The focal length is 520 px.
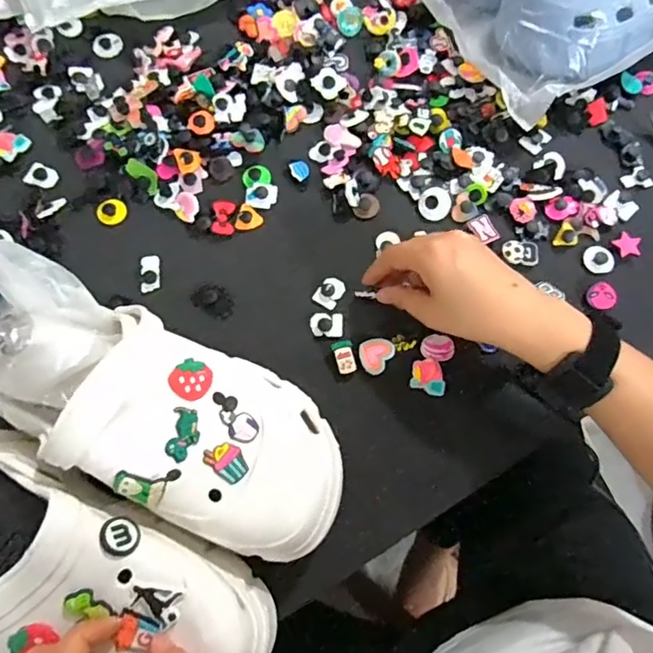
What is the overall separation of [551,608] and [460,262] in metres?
0.341

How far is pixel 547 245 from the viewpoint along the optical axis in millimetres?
432

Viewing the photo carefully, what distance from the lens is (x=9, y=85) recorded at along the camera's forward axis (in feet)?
1.679

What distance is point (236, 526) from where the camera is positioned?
31.4cm

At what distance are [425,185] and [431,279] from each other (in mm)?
137

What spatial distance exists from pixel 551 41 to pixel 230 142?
292 millimetres

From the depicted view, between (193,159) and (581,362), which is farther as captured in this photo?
(193,159)

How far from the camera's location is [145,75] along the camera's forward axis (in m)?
0.504

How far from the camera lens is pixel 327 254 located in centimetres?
44.7

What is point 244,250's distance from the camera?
1.479ft

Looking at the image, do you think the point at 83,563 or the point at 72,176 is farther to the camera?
the point at 72,176

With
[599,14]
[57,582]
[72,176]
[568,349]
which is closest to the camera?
[57,582]

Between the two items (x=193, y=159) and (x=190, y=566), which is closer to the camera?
(x=190, y=566)

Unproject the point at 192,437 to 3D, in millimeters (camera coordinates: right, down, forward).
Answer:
(-79, 68, 323)

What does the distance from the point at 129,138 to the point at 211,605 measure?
1.266ft

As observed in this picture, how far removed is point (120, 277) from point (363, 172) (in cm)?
22.4

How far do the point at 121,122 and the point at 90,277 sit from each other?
0.152m

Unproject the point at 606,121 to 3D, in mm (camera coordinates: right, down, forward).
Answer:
(263, -192, 462)

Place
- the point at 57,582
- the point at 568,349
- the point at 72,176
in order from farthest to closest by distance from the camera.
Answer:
the point at 72,176
the point at 568,349
the point at 57,582

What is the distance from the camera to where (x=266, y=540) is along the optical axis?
31.3cm

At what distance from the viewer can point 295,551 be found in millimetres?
323

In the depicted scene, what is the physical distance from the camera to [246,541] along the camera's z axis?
31.3cm

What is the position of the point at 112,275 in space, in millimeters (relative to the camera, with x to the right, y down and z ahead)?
(-174, -42, 443)
